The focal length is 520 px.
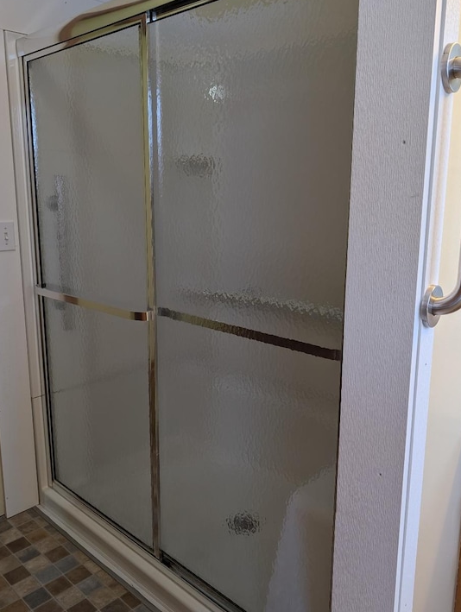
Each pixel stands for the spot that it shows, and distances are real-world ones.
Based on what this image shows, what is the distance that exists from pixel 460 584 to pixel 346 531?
55 centimetres

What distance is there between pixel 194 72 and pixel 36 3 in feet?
3.46

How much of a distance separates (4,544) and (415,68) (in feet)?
6.90

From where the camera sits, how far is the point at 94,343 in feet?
6.20

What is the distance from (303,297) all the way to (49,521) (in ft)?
5.23

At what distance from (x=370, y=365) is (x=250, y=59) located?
77 centimetres

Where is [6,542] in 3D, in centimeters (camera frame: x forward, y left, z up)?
(201, 87, -92)

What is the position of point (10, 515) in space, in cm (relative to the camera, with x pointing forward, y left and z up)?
(215, 92, -87)

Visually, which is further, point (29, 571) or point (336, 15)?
point (29, 571)

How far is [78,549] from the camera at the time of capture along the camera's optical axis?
1.99 m

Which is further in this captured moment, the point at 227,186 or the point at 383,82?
the point at 227,186

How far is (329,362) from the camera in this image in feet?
3.88

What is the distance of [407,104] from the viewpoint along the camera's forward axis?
84 cm

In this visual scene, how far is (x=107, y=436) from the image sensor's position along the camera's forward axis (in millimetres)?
1910

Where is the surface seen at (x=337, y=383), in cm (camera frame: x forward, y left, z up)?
(118, -24, -17)

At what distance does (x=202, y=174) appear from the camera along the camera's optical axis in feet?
4.57

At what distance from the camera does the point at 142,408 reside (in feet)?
5.63

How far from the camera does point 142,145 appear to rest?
59.6 inches

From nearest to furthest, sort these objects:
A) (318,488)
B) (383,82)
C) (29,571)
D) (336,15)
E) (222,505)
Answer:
1. (383,82)
2. (336,15)
3. (318,488)
4. (222,505)
5. (29,571)

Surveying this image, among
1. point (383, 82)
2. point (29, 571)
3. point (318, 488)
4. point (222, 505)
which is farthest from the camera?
point (29, 571)

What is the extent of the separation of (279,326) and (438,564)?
2.18 ft

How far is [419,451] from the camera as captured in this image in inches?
37.6

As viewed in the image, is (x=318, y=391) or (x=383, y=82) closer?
(x=383, y=82)
